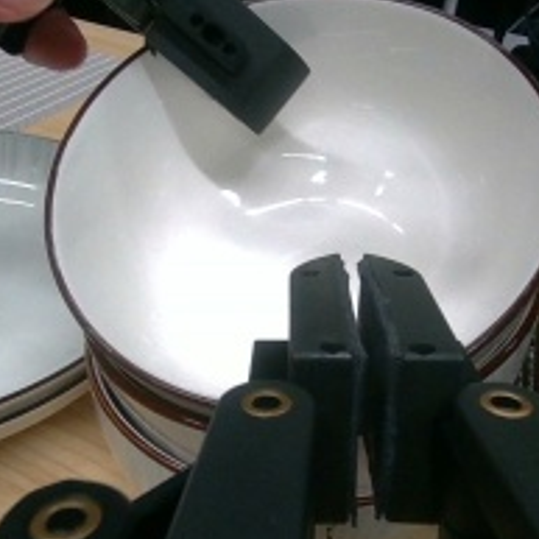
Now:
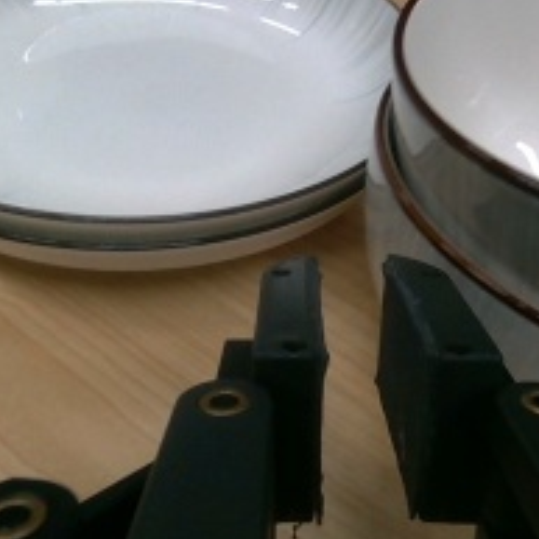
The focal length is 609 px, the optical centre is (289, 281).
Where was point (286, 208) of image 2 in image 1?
[32, 396]
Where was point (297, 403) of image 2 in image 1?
on the gripper
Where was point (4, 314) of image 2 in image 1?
out of view
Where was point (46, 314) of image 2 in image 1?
out of view
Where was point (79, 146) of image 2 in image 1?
out of view
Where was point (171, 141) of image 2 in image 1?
out of view
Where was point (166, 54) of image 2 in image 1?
out of view
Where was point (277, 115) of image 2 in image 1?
[53, 295]
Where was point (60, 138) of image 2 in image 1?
out of view
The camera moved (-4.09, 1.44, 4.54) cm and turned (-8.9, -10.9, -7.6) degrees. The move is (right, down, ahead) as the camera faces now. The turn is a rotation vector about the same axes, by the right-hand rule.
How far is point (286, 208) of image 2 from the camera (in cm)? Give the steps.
In image 1: (32, 396)
Lens distortion: small
With the camera's turn undone = (32, 396) rotated by (8.9, 10.9, 7.6) degrees = (156, 271)
Disparity in x = 156 - 286 = -130 px
Pixels from centre = 156 - 289 = -133 px
Depth = (focal length * move right - pixels from centre * move ahead) / disparity = (609 * (-4.09) - (-133) * 4.54) / (-130) = (-2490.81 - (-603.82)) / (-130) = -1886.99 / (-130) = 14.5 cm
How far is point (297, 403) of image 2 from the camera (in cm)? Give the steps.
In image 1: it moves with the camera, so can't triangulate
Estimated depth ~ 7.5 cm
